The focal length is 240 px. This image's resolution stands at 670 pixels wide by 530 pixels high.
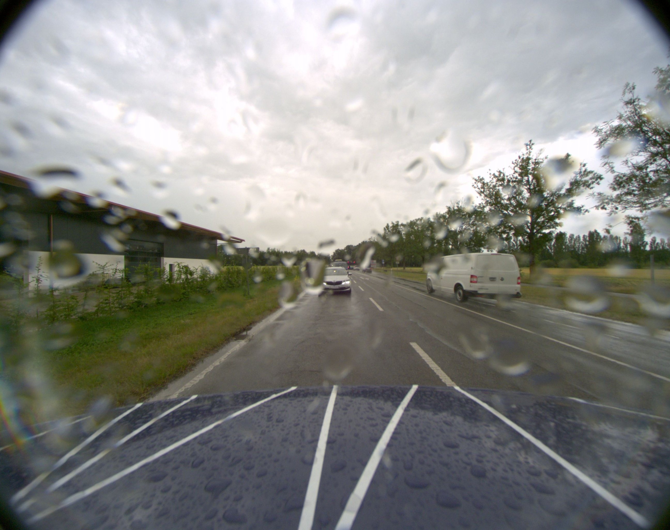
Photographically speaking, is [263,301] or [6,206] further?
[6,206]

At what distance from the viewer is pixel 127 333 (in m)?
7.03

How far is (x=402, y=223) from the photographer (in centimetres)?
6417

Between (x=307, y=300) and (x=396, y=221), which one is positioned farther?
(x=396, y=221)

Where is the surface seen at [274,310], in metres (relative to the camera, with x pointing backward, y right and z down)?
(-8.49, -2.24, 1.53)

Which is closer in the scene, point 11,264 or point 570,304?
point 570,304

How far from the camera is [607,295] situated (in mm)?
12995

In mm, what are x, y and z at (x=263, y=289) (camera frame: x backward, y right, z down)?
(-18753, -5836, 1753)

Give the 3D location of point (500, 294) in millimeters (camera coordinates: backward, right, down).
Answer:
(-7153, 4987, 822)

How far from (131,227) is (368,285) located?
92.5 ft

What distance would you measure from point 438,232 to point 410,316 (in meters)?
30.0

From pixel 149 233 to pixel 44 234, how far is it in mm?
10866

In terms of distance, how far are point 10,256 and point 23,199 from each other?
2640cm

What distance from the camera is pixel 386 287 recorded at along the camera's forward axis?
16.1 meters

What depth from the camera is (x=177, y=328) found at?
741 centimetres

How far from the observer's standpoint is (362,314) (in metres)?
7.79

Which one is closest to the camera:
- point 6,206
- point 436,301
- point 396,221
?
point 436,301

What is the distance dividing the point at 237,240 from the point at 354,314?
4413 cm

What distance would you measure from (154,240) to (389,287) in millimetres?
31071

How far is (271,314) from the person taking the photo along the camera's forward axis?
7876 mm

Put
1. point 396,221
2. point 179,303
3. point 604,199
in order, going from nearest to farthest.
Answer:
point 179,303 → point 604,199 → point 396,221

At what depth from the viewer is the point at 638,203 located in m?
10.7

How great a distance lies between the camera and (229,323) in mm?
6495
